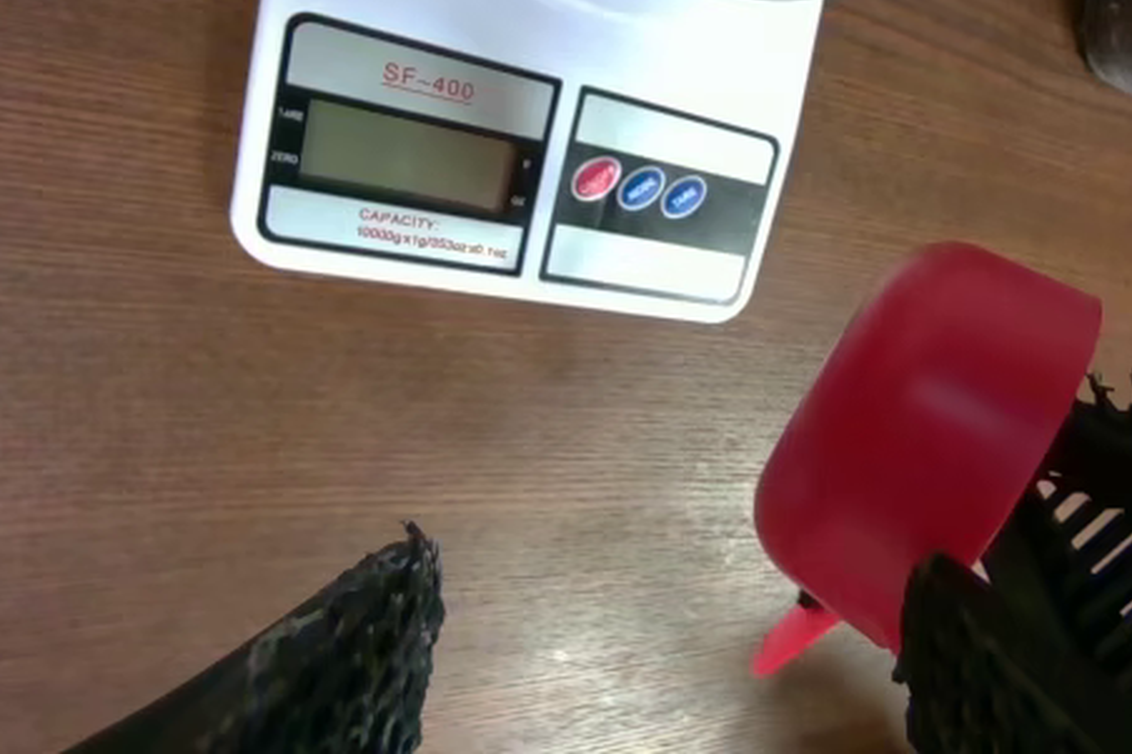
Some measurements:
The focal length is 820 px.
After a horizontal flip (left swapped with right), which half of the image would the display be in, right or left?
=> Right
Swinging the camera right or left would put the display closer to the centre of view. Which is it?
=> Left
